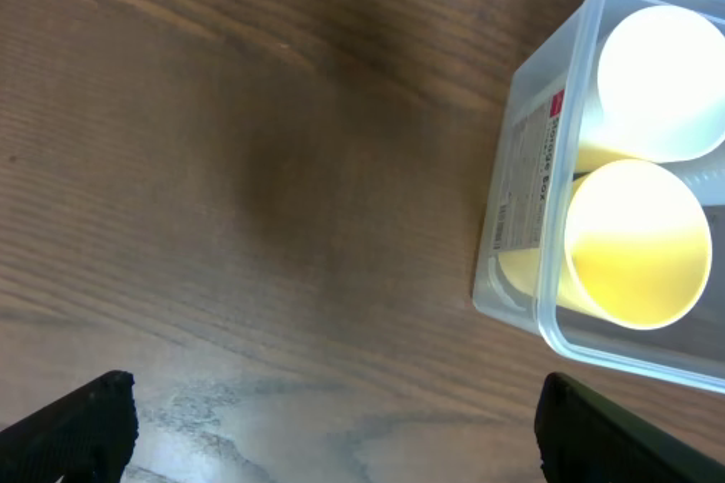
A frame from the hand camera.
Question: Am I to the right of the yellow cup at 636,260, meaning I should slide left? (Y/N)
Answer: N.

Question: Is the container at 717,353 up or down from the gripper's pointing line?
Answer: For pointing at the container at 717,353, the required vertical shift in the tool frame is down.

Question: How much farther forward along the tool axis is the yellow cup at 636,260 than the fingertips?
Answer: In the gripper's forward direction, the gap from the tips to the yellow cup at 636,260 measures 13.9 cm.

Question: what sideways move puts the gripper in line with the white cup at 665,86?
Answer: The left/right gap between the gripper fingers and the white cup at 665,86 measures 16.2 cm right.

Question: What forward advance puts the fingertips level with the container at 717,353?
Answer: The approach depth from the fingertips to the container at 717,353 is about 17.2 cm.

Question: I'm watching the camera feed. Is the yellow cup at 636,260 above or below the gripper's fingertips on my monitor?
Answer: In the 2D image, the yellow cup at 636,260 is above the gripper's fingertips.

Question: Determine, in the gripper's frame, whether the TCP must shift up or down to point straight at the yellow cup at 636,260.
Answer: In the gripper's own frame, pointing straight at the yellow cup at 636,260 requires the gripper to move down.

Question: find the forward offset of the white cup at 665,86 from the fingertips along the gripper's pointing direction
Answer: To be level with the white cup at 665,86, the gripper must still advance 16.1 cm.

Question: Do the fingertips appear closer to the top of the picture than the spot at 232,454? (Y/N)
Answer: Y.

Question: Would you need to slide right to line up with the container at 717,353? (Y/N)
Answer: Y.

